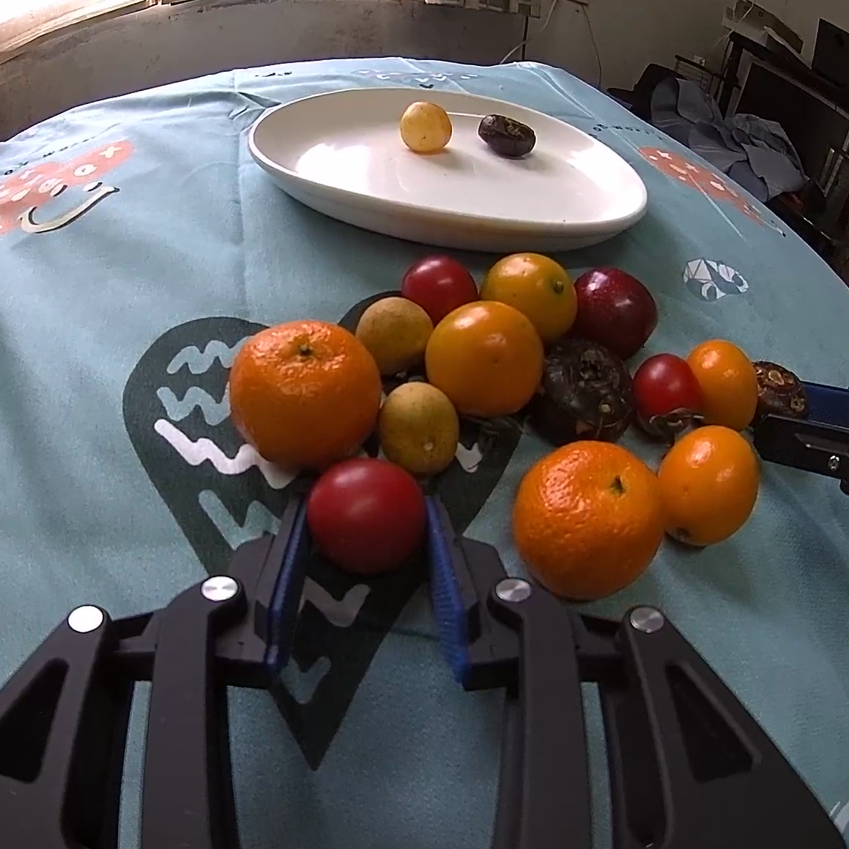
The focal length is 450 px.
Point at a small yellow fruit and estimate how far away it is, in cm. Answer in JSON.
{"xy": [419, 419], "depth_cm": 12.8}
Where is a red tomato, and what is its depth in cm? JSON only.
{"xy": [365, 508], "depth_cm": 10.4}
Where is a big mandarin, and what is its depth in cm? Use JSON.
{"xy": [305, 383], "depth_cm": 11.8}
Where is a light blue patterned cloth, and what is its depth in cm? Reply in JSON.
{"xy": [40, 353], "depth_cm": 15.9}
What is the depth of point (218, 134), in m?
0.305
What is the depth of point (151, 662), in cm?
6.3
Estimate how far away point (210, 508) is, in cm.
12.4
